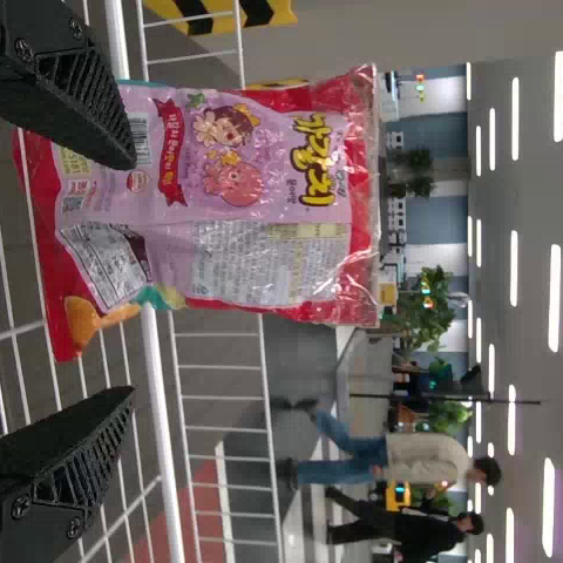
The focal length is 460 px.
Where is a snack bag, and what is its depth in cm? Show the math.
Pixel: (244, 208)
Edges: (37, 228), (377, 190)
Size in pixels = sqrt((377 - 37)^2 + (228 - 190)^2) = 342 px
True size: about 21.0 cm
Depth = focal length * true size / size in pixels = 460 * 21.0 / 342 = 28.2 cm
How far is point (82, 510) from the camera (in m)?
0.134
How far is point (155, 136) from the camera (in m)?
0.260
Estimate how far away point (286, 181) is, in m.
0.274
